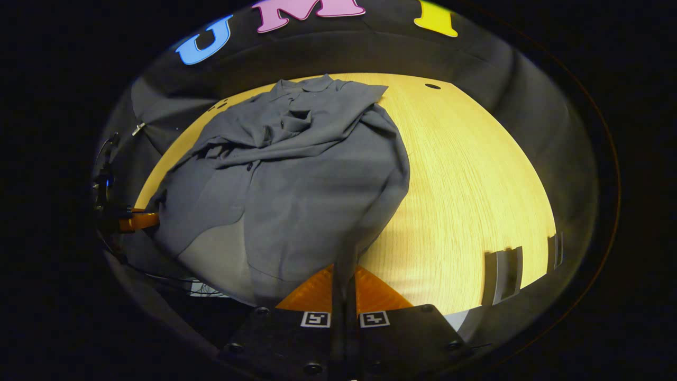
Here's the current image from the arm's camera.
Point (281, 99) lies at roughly 15.4 inches from the camera.
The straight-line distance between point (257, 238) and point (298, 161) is 5.1 inches.
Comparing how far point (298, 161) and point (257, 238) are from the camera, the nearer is point (257, 238).
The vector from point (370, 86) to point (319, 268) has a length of 15.1 inches.
